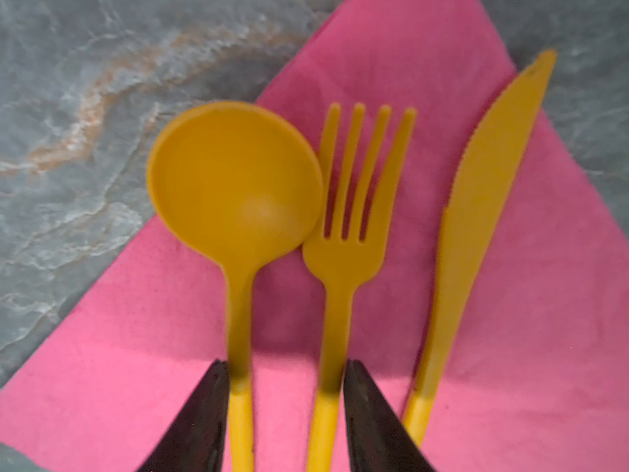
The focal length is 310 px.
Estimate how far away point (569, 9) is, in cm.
6.8
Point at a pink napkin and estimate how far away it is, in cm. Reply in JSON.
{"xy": [578, 397], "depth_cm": 9.7}
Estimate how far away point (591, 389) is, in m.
0.096
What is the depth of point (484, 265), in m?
0.085
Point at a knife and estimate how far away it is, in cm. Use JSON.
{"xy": [496, 147], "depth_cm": 7.3}
